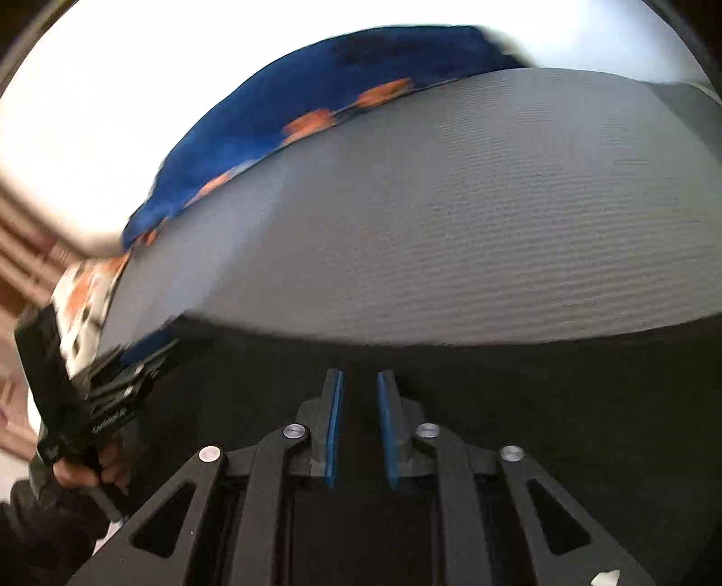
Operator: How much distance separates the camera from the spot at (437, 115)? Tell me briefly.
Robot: Depth: 7.9 inches.
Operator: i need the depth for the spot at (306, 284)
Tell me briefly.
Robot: Looks like 7.0 inches.
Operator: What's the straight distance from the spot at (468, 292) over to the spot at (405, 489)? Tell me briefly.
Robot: Close to 3.7 inches.
